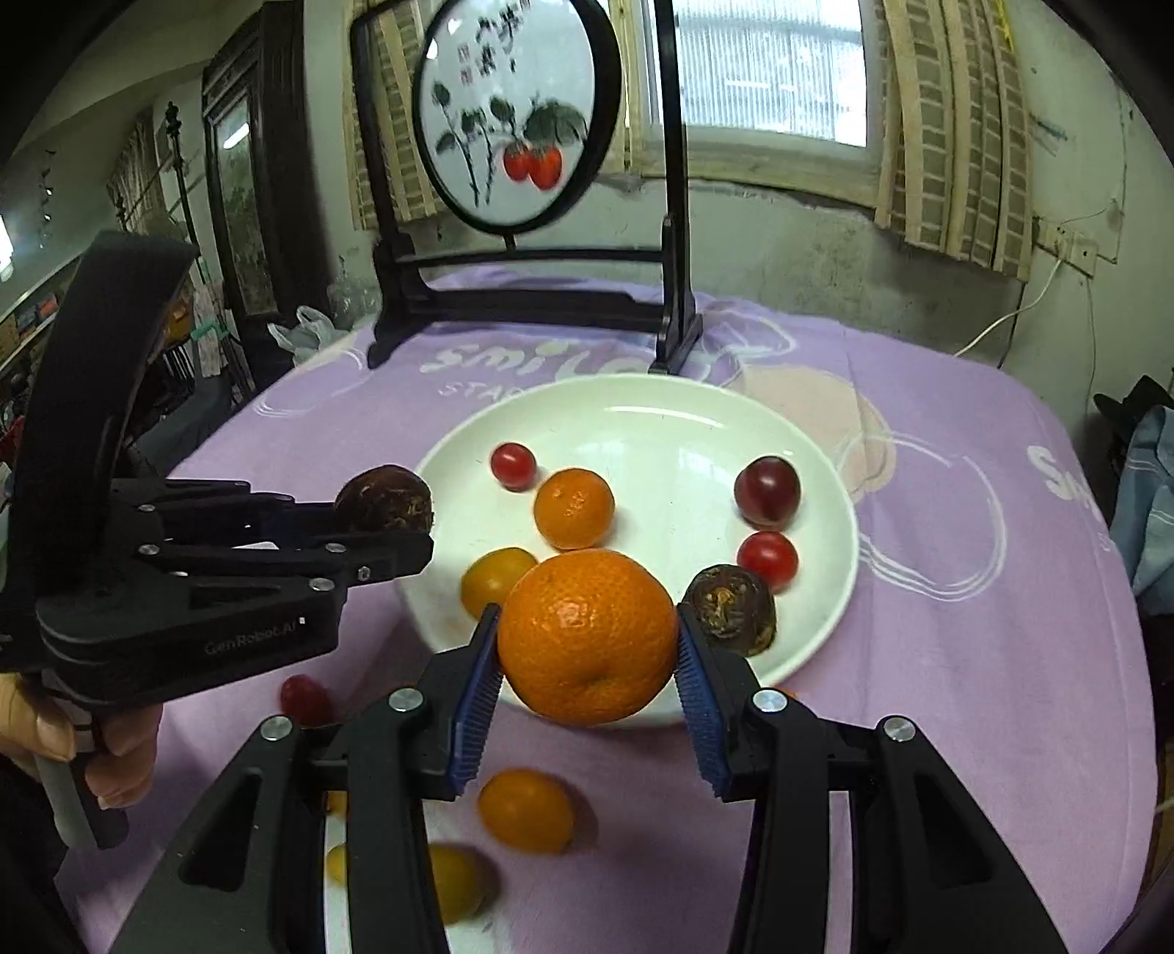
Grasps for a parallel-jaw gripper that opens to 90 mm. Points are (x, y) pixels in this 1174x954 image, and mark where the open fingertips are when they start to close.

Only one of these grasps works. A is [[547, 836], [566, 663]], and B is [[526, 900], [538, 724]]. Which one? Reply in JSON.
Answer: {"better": "B", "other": "finger_hits_object"}

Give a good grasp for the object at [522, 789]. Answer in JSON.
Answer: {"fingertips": [[511, 872], [551, 752]]}

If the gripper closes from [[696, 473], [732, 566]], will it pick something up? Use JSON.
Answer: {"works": false, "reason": "misses"}

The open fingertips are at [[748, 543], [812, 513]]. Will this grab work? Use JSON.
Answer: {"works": false, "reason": "slips"}

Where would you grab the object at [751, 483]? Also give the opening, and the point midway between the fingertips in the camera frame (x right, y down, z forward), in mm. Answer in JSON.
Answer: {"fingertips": [[714, 492], [813, 519]], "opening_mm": 61, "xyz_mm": [99, 3, 246]}

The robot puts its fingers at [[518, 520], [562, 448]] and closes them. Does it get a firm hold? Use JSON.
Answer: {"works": false, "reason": "slips"}

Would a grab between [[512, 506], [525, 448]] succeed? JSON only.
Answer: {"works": true}

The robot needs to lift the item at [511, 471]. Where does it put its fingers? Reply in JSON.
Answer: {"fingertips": [[490, 498], [539, 452]]}

